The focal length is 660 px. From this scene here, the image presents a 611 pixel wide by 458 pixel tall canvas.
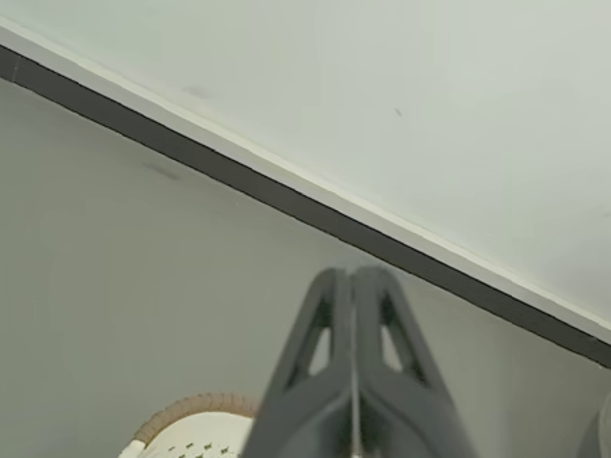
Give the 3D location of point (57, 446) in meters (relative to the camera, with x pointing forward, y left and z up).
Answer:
(0.532, 0.196, -0.173)

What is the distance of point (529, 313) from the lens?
0.901 meters

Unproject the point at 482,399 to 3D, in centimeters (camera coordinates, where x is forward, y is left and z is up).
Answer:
(79.2, -21.8, -20.7)

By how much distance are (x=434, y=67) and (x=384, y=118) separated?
0.082 metres

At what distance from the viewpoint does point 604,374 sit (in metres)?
0.938

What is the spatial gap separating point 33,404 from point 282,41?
41.9 centimetres

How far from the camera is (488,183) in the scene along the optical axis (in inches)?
30.58

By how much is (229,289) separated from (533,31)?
41.3 centimetres

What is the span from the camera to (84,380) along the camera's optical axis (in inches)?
22.78

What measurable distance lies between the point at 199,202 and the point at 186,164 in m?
0.058

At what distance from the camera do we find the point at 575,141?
2.375 ft

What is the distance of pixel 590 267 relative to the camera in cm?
84.3

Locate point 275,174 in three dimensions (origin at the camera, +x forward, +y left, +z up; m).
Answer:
(0.794, 0.033, 0.066)

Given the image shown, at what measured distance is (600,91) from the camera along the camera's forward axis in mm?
681

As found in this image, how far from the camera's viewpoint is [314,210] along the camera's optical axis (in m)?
0.831

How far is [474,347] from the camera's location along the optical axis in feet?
2.786

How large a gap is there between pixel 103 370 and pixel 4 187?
0.720 ft

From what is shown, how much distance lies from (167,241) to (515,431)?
468 millimetres
